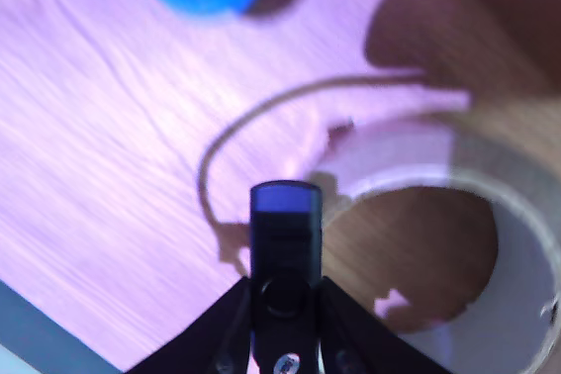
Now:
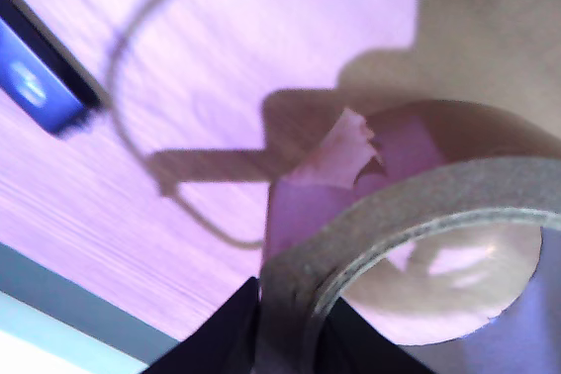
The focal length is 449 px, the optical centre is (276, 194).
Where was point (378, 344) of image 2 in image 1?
on the gripper
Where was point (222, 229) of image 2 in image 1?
hidden
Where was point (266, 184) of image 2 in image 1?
hidden
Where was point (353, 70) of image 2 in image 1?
hidden
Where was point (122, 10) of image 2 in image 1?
[189, 146]
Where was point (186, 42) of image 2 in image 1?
[234, 168]
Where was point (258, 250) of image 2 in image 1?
hidden
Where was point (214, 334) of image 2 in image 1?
on the gripper
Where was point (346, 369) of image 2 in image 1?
on the gripper
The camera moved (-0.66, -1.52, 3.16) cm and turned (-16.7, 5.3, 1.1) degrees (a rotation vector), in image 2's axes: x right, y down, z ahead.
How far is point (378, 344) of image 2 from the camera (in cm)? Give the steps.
In image 1: it moves with the camera, so can't triangulate
Depth ≈ 9.1 cm
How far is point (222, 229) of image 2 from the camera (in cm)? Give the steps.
In image 1: hidden, so can't triangulate
Depth ≈ 17.5 cm
